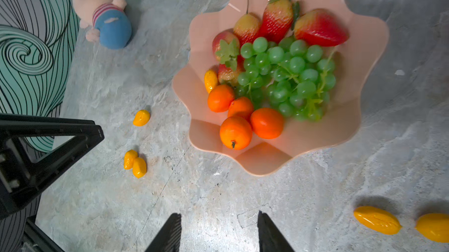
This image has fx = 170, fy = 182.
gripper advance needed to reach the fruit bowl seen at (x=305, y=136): 10.8 cm
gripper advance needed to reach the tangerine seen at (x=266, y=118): 12.2 cm
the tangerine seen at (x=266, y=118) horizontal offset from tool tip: right 6.1 cm
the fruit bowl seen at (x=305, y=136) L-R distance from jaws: right 10.5 cm
